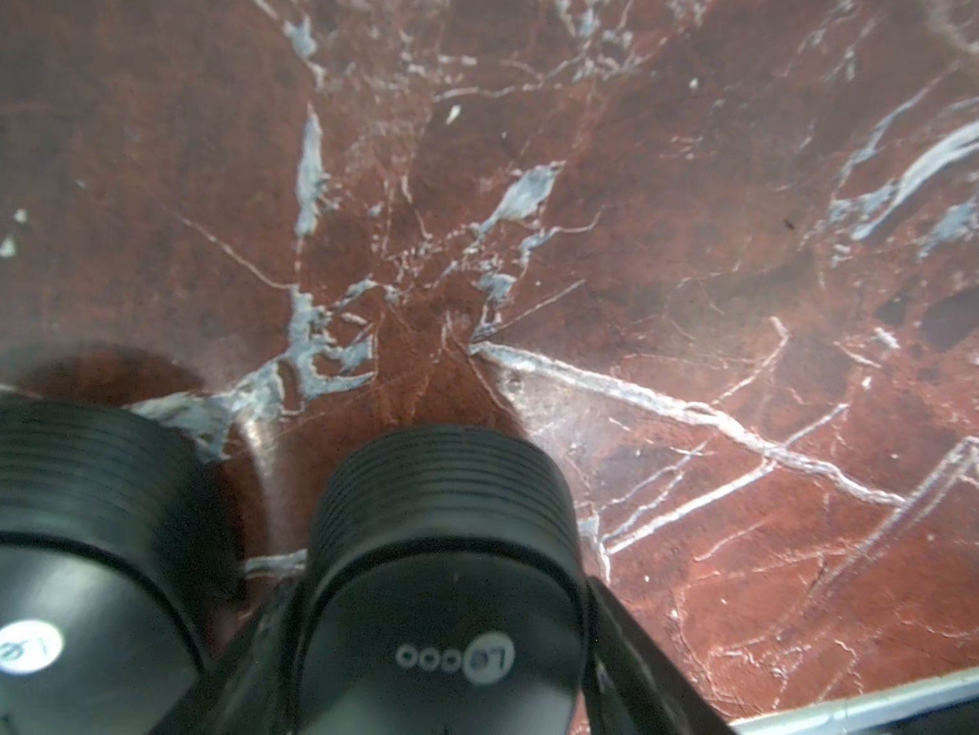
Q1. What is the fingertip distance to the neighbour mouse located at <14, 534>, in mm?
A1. 76 mm

